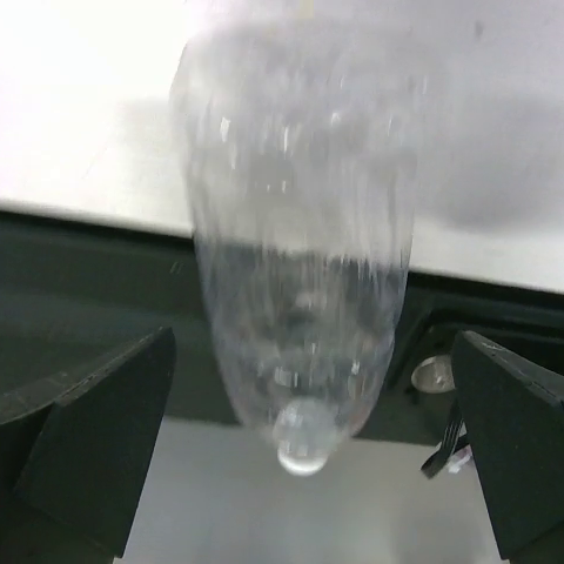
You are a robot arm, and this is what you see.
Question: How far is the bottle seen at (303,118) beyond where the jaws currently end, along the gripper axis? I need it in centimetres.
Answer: Roughly 5.7 centimetres.

